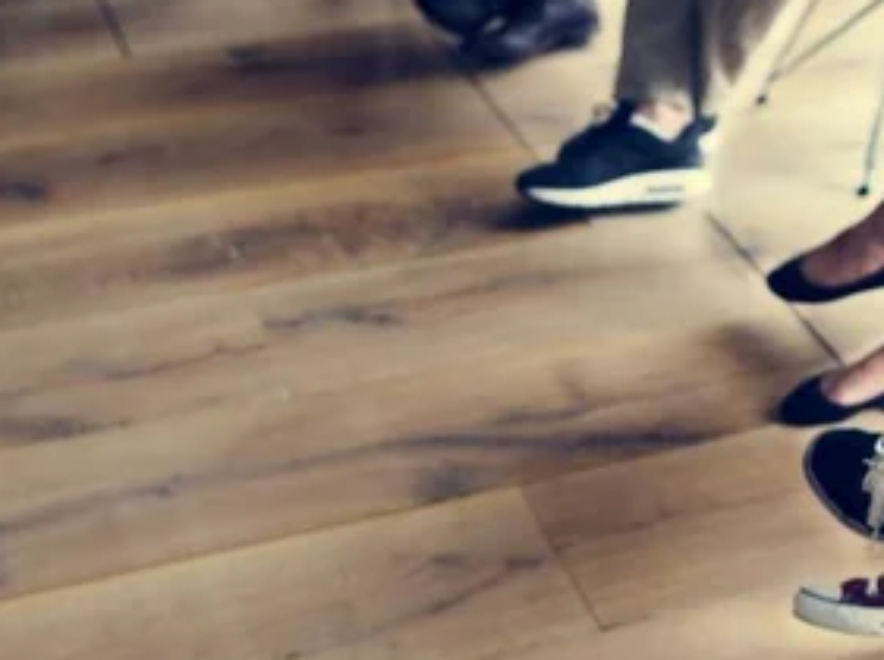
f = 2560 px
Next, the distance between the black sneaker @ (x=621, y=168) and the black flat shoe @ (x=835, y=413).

They're about 0.54 meters apart.

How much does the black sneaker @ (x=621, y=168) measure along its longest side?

0.26 meters end to end.

